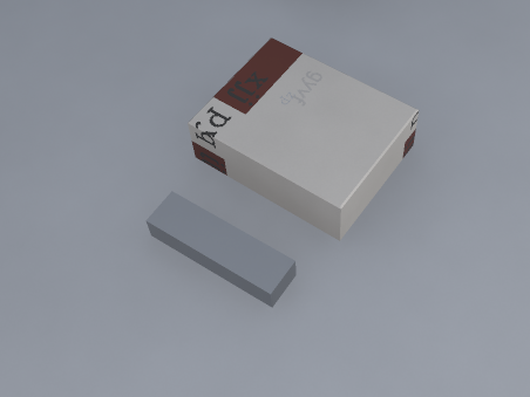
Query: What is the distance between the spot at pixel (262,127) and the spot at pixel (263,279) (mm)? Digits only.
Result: 69
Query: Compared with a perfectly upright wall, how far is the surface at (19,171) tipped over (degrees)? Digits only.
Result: 90
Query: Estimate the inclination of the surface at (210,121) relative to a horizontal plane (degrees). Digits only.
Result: 0
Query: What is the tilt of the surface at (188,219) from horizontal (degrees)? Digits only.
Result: 0
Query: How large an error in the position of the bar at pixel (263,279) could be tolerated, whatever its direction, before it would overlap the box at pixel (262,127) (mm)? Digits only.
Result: 24
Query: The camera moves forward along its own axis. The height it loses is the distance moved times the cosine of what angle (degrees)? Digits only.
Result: 33
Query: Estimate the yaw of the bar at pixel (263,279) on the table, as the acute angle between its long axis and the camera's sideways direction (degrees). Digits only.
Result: 35
